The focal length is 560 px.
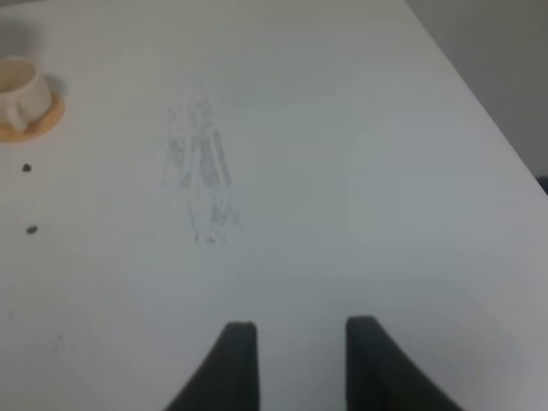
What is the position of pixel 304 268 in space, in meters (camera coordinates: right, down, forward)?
(0.023, 0.047, 0.418)

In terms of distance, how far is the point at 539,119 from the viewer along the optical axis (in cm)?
86.8

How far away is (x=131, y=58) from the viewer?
58.7 centimetres

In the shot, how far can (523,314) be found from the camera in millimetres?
388

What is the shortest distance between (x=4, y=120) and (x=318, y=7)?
1.160 ft

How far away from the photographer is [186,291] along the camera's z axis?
0.408m

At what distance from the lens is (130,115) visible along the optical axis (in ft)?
1.739

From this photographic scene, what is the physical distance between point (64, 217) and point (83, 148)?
0.078m

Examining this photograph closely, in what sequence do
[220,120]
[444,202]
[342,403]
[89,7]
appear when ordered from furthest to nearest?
[89,7], [220,120], [444,202], [342,403]

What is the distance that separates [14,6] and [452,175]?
1.729 feet

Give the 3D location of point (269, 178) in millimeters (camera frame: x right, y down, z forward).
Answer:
(-4, -23, 476)

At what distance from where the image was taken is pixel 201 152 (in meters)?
0.498

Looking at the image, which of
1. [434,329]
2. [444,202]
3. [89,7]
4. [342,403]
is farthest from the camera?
[89,7]

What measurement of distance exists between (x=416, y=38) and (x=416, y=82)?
2.89 inches

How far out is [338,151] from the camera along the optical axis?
0.495 m

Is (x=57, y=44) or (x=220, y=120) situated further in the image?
(x=57, y=44)

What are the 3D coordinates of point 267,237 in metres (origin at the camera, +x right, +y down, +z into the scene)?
(-0.005, 0.025, 0.437)

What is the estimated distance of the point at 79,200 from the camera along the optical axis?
1.525 ft

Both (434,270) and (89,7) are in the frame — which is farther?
(89,7)

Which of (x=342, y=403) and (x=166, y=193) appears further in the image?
(x=166, y=193)

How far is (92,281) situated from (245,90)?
241 millimetres

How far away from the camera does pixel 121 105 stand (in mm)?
540

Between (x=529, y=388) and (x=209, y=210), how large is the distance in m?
0.364
